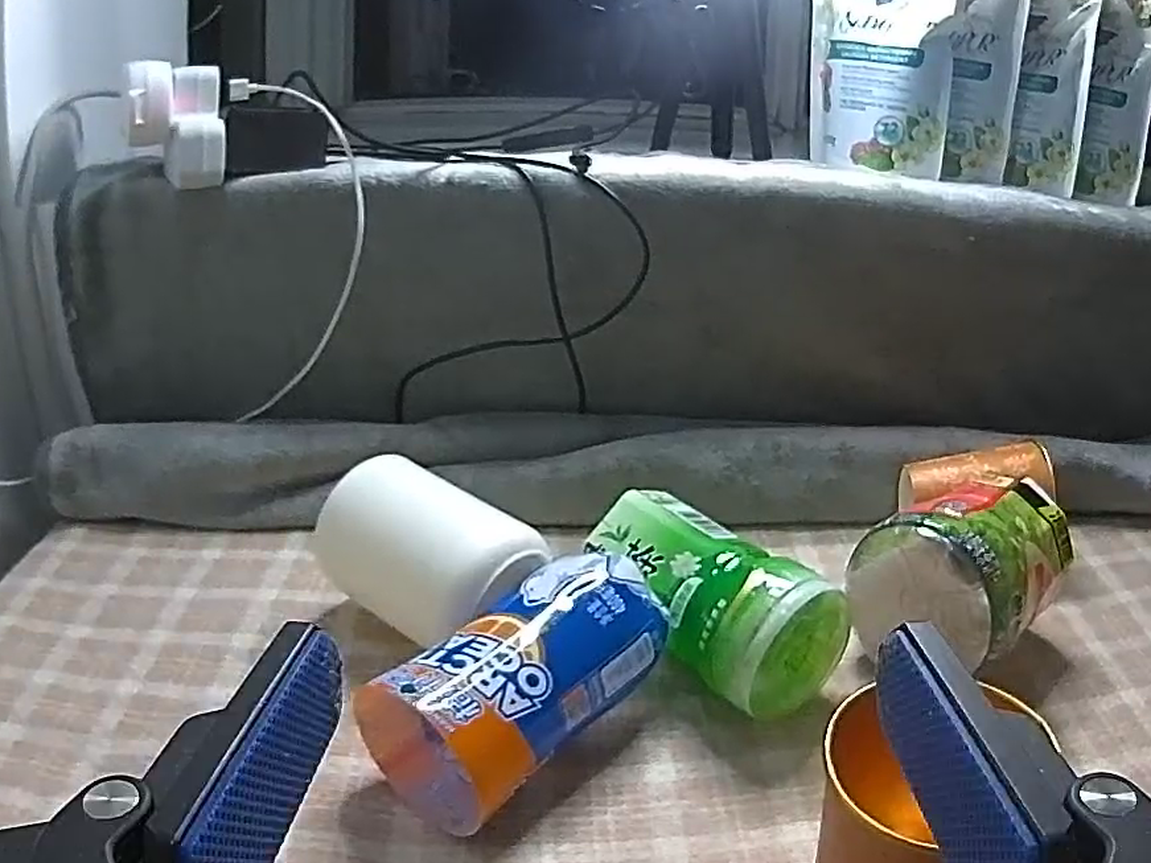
<question>If the robot picked up the orange metal cup at pixel (1018, 456), would it need to carry it left or right to reach the green cup at pixel (760, 623)?</question>
<answer>left</answer>
<question>If you start at the green cup at pixel (760, 623) and move toward the orange metal cup at pixel (1018, 456) in the picture, do you go down or up?</question>
<answer>up</answer>
<question>Is the green cup at pixel (760, 623) narrow enough to grasp if the fingers open to 35 millimetres? True or false?</question>
<answer>false</answer>
